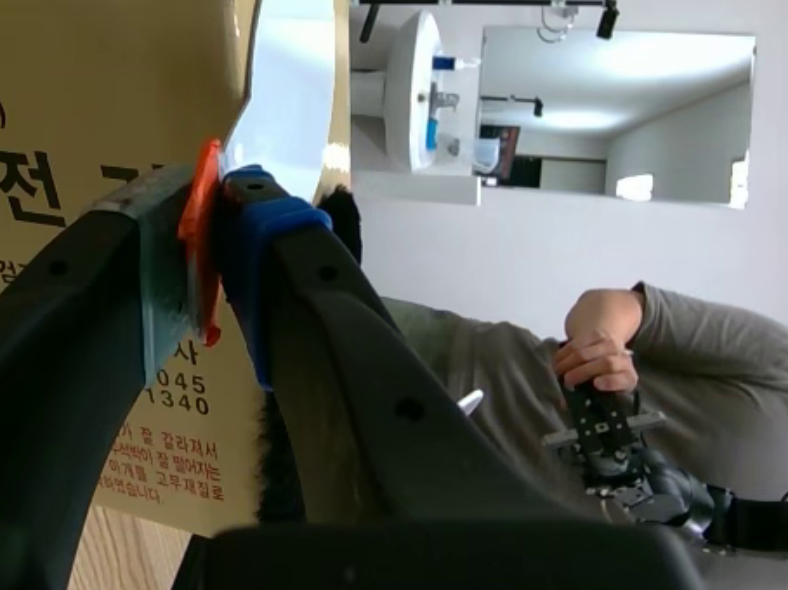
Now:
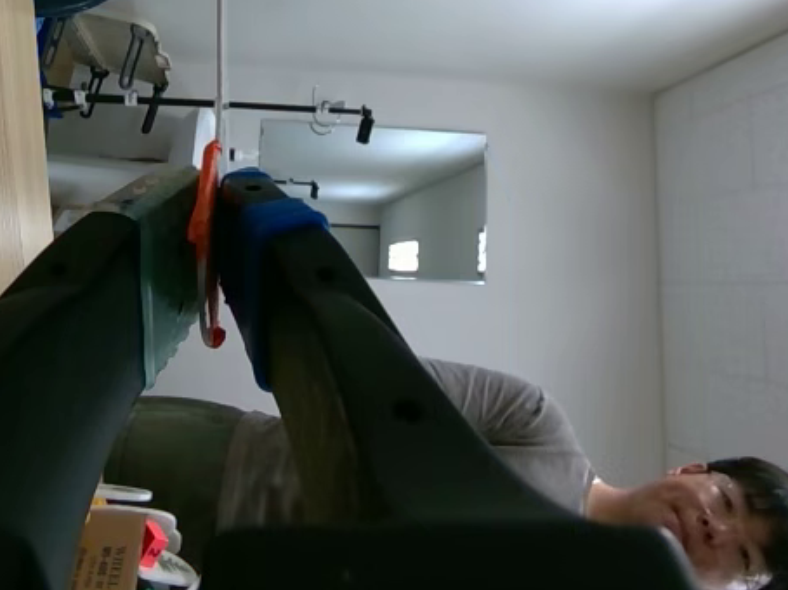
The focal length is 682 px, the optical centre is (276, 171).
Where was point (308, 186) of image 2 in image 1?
[531, 103]
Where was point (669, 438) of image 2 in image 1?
out of view
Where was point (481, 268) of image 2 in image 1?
[737, 200]
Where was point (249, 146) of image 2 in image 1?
[471, 54]
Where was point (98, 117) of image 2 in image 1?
hidden
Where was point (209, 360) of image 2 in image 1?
[422, 270]
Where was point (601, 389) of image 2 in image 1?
out of view
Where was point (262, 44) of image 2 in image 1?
out of view
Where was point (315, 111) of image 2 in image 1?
[548, 5]
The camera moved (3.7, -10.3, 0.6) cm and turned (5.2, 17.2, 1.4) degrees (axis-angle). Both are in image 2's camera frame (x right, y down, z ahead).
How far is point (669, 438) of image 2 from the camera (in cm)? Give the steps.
Same point in image 1: out of view, so can't triangulate
Estimated depth ≈ 243.3 cm
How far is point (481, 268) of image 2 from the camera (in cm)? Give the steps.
Same point in image 1: (737, 200)
Lens distortion: too large to triangulate
Estimated depth ≈ 258.1 cm
